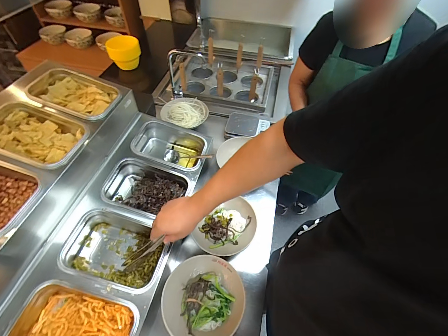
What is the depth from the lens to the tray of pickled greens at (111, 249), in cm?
62.3
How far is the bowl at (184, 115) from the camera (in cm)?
107.8
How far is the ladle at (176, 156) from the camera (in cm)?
86.2
